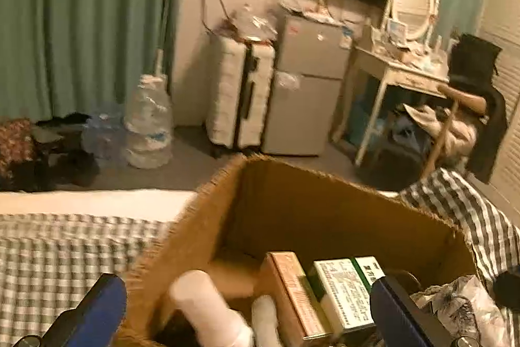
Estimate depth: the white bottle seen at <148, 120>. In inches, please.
It's about 56 inches away.
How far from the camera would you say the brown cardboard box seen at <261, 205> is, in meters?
I'd estimate 0.36 meters.
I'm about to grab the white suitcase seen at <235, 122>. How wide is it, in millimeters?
About 295 millimeters, judging by the image.
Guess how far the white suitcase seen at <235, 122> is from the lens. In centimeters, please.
Somewhere near 169 centimeters.
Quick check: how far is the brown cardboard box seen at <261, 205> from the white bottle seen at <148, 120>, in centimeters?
I'd say 122 centimeters.
